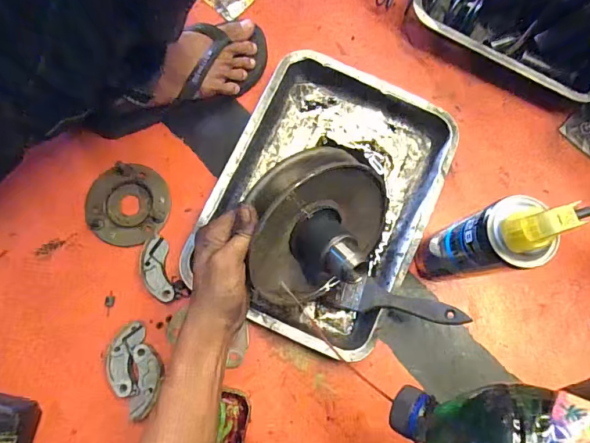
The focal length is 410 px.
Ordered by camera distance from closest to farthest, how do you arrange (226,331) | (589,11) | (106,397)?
(226,331) → (106,397) → (589,11)

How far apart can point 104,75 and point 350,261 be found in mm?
354

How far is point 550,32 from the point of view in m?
0.562

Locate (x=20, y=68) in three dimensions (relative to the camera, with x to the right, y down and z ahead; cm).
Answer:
(-26.1, -14.5, 38.7)

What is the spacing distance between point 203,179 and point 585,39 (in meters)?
0.550

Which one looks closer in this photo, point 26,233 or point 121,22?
point 121,22

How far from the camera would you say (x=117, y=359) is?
0.485m

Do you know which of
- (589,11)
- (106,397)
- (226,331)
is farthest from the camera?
(589,11)

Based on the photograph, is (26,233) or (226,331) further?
(26,233)

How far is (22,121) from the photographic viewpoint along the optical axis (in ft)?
1.307

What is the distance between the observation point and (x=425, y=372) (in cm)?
51.9

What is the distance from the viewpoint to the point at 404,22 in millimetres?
593

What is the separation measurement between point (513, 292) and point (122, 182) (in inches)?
20.96

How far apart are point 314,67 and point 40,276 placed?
456 millimetres

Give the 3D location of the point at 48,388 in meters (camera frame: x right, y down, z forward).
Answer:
(-0.304, 0.205, 0.502)

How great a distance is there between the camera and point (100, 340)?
51.2 cm

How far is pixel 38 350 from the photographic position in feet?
1.671

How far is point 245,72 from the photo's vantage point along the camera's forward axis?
561 millimetres

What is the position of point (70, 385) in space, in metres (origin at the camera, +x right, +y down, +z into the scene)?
(-0.277, 0.202, 0.502)

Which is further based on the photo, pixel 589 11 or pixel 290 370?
pixel 589 11

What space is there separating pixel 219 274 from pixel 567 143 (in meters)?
0.510

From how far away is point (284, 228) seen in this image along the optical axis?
0.387 metres

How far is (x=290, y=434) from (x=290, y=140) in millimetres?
371
